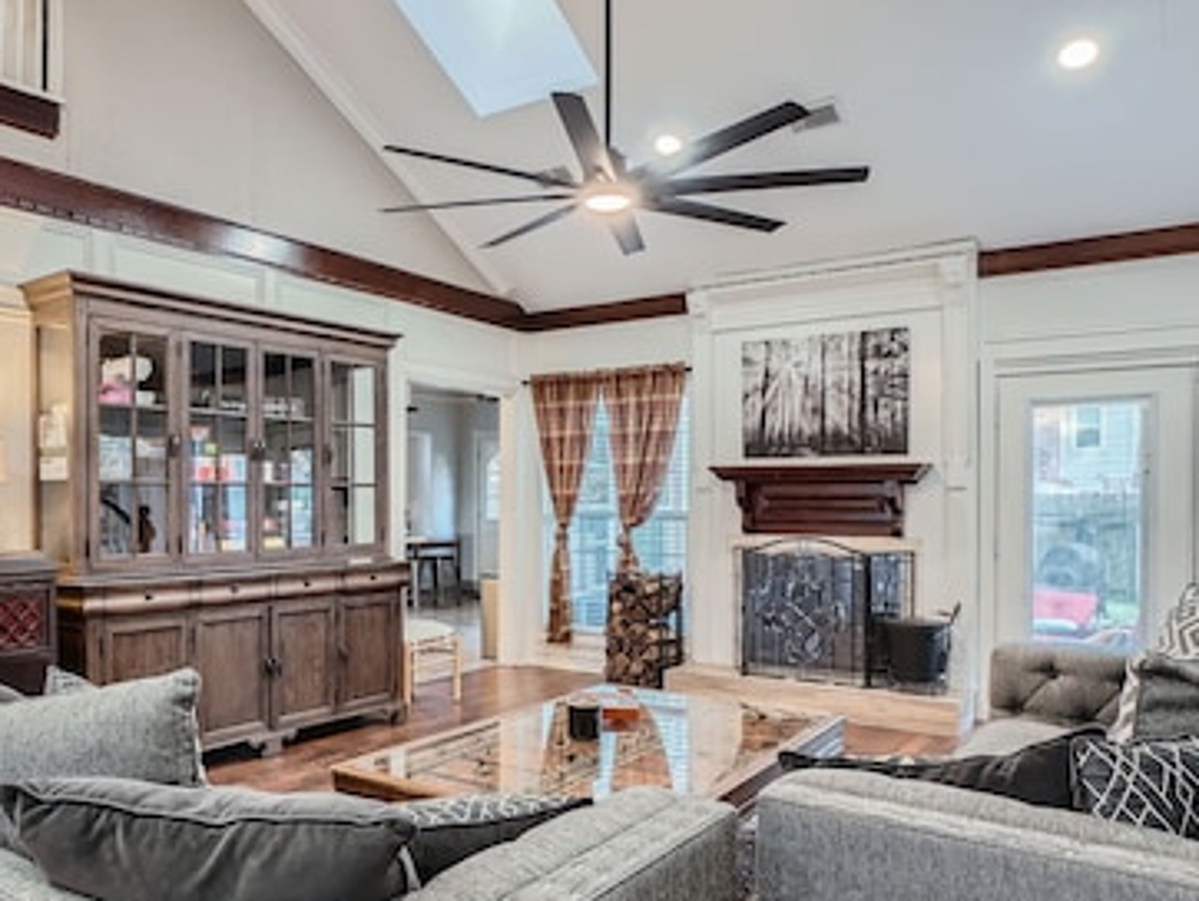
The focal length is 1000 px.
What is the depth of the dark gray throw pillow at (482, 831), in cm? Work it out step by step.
Endpoints: (412, 833), (591, 804)
Physical size ≈ 26.5 cm
Apparent size = √((591 - 412)² + (833 - 804)²) = 181 px
Distance = focal length × physical size / apparent size = 1000 × 26.5 / 181 = 146.4 cm
